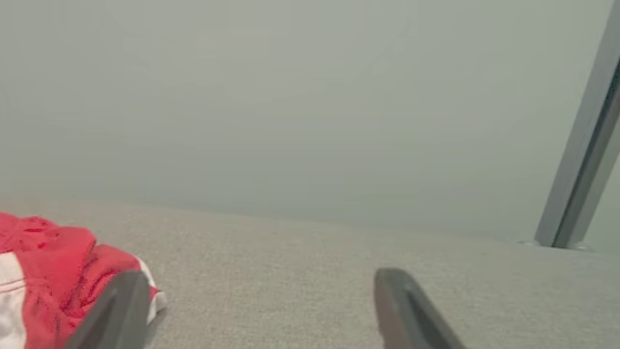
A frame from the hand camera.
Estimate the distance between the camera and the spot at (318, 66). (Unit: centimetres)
69.4 cm.
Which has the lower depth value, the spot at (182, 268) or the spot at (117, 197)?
The spot at (182, 268).
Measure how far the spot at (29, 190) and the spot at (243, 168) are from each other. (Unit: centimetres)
29.2 cm.
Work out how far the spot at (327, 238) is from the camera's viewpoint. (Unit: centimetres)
43.8 cm.
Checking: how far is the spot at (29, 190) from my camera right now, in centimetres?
74.3 cm.
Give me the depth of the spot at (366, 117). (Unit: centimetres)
71.7 cm.
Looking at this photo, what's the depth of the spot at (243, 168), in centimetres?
73.8 cm.
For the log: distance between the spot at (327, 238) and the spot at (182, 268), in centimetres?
12.2 cm.
